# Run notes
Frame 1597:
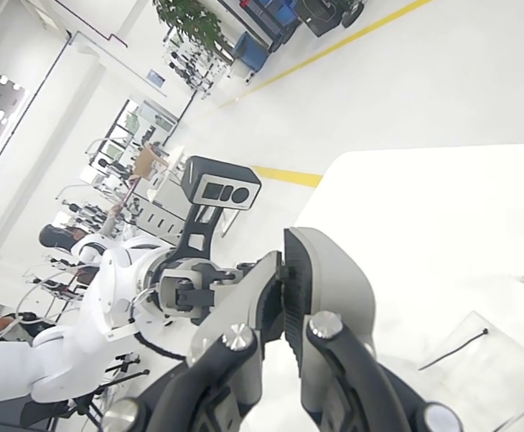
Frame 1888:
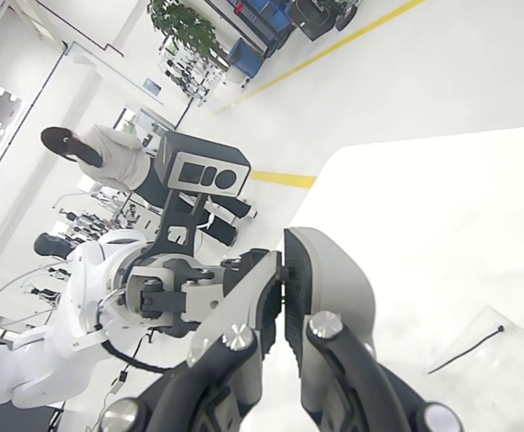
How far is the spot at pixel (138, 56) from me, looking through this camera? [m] 6.27m
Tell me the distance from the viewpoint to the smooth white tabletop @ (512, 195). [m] 0.37m
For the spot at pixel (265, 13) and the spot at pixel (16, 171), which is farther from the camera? The spot at pixel (16, 171)
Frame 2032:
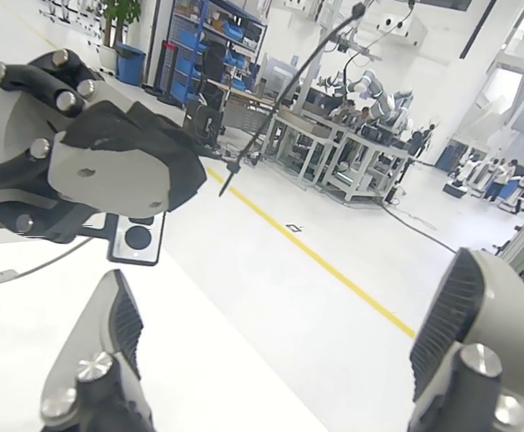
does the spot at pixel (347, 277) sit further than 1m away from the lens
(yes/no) Yes
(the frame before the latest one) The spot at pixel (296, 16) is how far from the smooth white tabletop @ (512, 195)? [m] 4.10m
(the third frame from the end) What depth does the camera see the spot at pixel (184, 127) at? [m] 6.71m
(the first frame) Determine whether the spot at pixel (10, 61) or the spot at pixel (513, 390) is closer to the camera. The spot at pixel (513, 390)
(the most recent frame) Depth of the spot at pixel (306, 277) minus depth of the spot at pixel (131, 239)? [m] 1.99m
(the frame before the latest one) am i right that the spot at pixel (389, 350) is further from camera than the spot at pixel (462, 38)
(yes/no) No
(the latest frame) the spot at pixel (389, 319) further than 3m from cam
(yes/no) No
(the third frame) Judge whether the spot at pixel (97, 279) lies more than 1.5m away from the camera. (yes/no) No
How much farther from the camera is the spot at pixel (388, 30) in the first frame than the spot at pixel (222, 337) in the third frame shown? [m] 2.03m
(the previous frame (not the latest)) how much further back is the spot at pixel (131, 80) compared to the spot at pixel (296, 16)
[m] 2.53m
